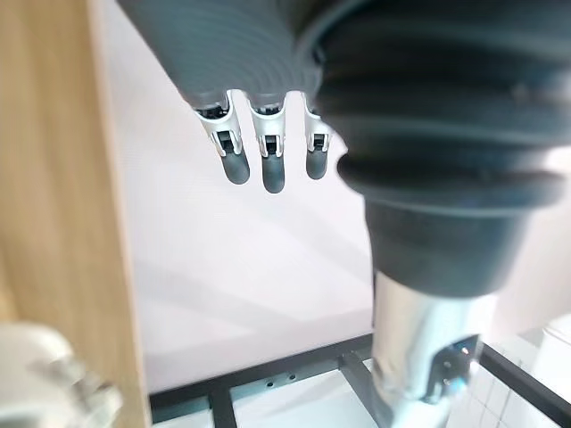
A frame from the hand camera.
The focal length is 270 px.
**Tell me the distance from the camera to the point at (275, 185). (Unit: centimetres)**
15.7

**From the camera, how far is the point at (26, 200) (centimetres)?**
14.0

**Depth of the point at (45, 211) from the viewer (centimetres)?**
14.4

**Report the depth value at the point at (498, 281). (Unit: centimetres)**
5.8

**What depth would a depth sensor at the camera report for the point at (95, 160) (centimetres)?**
14.7

